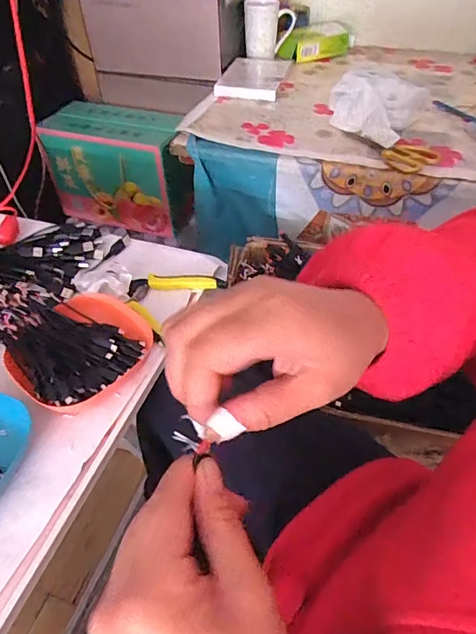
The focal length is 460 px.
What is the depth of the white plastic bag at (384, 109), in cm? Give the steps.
Edges: (333, 86), (413, 120)
Actual span: about 15.4 cm
Span in the image = sqrt((413 - 333)^2 + (120 - 86)^2) = 87 px
Depth = focal length * actual span / span in the image = 460 * 15.4 / 87 = 81.4 cm
